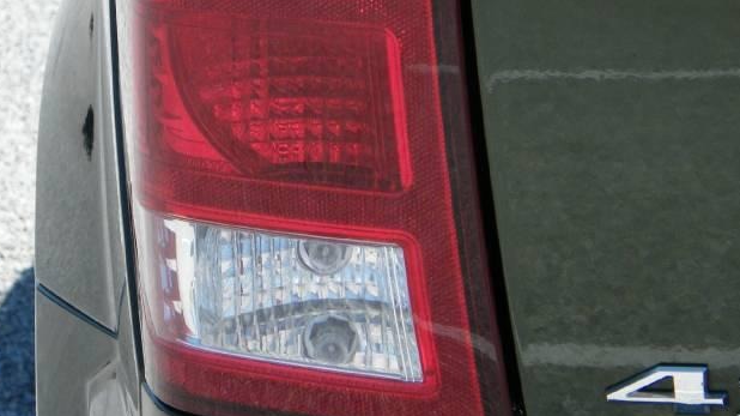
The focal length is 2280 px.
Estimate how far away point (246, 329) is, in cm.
124.0
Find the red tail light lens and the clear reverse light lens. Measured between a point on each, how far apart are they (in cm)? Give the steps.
Red tail light lens: at (296, 84), depth ≈ 121.4 cm
Clear reverse light lens: at (285, 297), depth ≈ 123.3 cm
Difference across the image ≈ 11.6 cm
Depth difference = 123.3 - 121.4 = 1.9 cm
Distance = sqrt(difference across the image^2 + depth difference^2) = sqrt(11.6^2 + 1.9^2) = 11.8 cm
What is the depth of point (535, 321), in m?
1.201
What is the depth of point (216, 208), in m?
1.241
